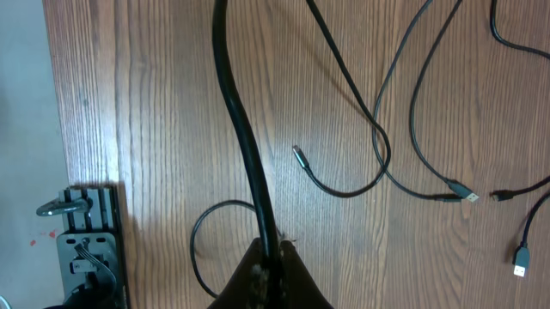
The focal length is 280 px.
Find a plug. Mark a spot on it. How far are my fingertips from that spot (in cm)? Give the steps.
Where the fingertips would meet: at (273, 253), depth ≈ 9.5 cm
Plug: at (522, 251), depth ≈ 40.4 cm
Forward = object depth − fingertip depth = 40.4 − 9.5 = 30.9 cm
Right of the fingertips ≈ 36.1 cm
Down from the fingertips ≈ 10.8 cm
Straight-line distance = √(forward² + right² + down²) = √(30.9² + 36.1² + 10.8²) = 48.7 cm
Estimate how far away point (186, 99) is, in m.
0.350
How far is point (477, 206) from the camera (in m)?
0.405
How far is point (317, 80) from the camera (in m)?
0.358
